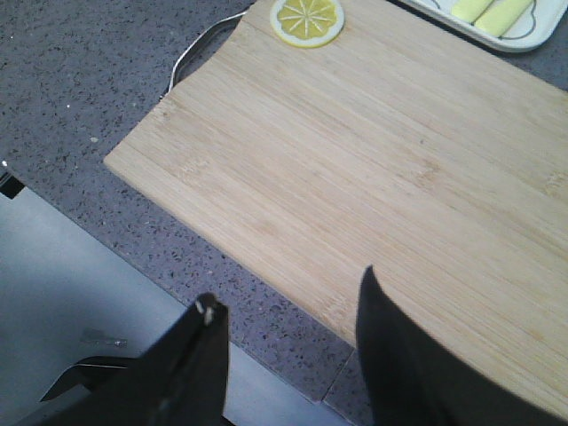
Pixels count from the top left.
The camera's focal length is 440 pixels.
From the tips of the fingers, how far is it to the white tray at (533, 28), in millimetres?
about 361 millimetres
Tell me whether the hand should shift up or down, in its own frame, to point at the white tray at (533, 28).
up
